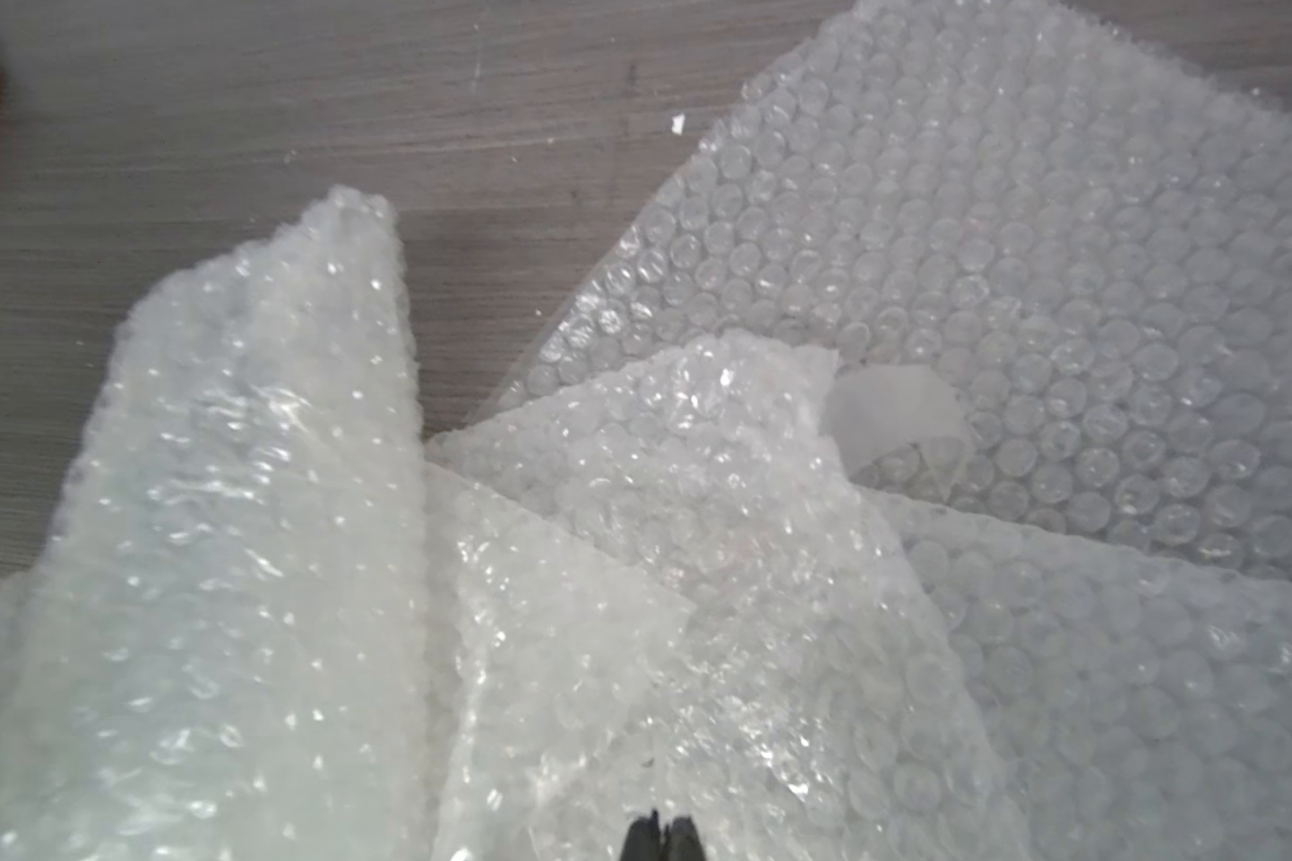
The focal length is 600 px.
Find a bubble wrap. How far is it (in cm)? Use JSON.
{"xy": [1241, 336], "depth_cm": 14.2}
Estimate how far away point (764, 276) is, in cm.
17.2
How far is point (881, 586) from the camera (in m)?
0.139
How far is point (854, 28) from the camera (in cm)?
18.3
